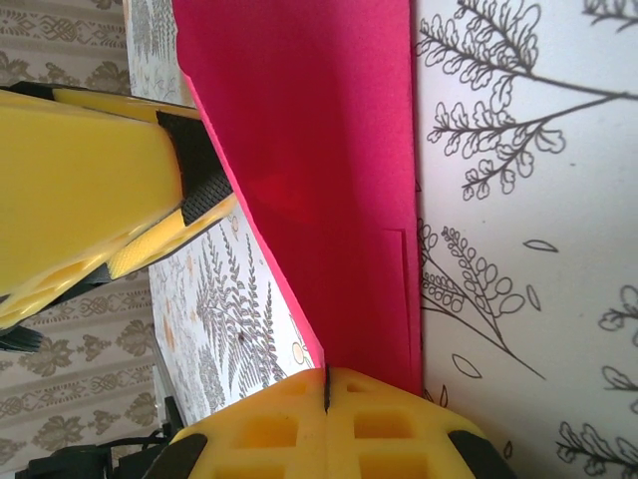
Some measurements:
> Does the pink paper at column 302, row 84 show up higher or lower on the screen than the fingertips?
Higher
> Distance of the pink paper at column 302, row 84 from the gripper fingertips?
About 71 millimetres
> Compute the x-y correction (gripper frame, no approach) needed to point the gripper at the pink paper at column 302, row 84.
Left by 5 millimetres, up by 66 millimetres
